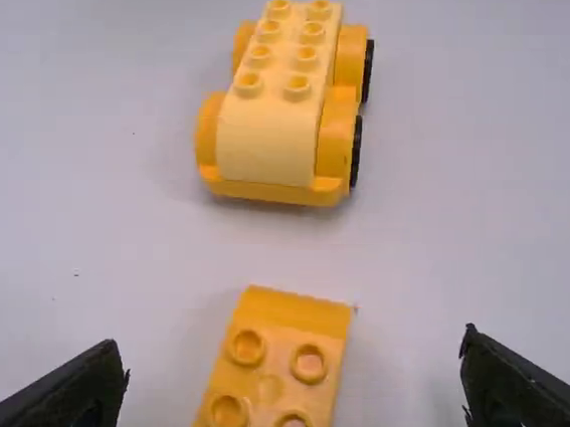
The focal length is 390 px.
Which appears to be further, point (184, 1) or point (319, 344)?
point (184, 1)

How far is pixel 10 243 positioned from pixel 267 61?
4.72 inches

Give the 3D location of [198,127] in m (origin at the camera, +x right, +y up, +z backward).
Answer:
(-0.030, 0.030, -0.139)

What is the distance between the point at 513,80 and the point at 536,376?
161 millimetres

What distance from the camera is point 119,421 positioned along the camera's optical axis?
0.371ft

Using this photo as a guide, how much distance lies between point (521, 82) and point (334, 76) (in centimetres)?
9.8

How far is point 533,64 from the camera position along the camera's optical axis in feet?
0.626

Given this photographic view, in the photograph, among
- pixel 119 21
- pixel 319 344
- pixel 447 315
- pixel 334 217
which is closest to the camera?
pixel 319 344

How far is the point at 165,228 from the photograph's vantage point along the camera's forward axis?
0.493 feet

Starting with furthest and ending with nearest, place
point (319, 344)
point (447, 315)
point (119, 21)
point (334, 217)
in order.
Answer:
point (119, 21)
point (334, 217)
point (447, 315)
point (319, 344)

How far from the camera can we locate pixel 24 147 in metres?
0.181

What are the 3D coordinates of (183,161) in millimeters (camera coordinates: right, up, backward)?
(-44, 22, -169)

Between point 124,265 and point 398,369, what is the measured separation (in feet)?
0.327

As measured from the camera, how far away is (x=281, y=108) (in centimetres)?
12.7

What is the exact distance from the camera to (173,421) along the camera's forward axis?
11.2cm

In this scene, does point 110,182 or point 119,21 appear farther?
point 119,21

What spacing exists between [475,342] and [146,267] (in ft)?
0.353

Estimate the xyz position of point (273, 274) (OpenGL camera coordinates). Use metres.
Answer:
(-0.004, -0.021, -0.136)

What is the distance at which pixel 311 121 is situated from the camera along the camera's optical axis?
0.124m

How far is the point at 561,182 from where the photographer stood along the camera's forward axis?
0.150m

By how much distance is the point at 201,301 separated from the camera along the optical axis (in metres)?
0.132

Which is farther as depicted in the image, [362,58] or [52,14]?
[52,14]
